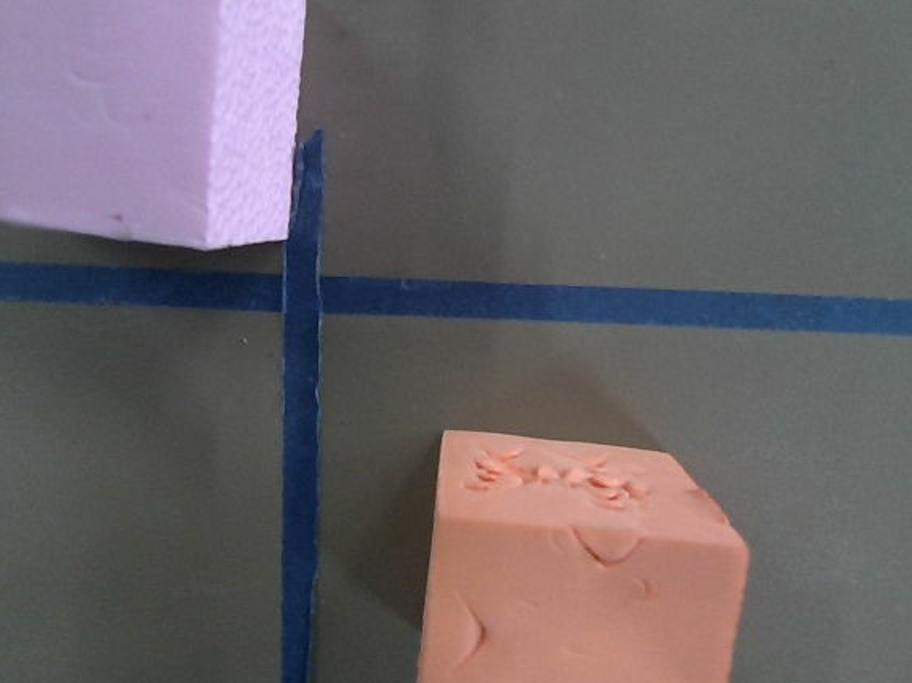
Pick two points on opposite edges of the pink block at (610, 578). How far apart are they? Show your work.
Physical size ≈ 6.0 cm
Edges: (431, 560), (743, 592)
Size in pixels = √((743 - 431)² + (592 - 560)²) = 314 px
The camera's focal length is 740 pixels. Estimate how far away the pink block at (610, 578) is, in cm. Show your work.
Distance from the camera = focal length × physical size / size in pixels = 740 × 6.0 / 314 = 14.1 cm
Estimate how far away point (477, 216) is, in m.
0.191
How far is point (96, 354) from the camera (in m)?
0.189
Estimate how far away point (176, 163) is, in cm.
12.7
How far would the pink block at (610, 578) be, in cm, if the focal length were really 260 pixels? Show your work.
Distance from the camera = focal length × physical size / size in pixels = 260 × 6.0 / 314 = 5.0 cm
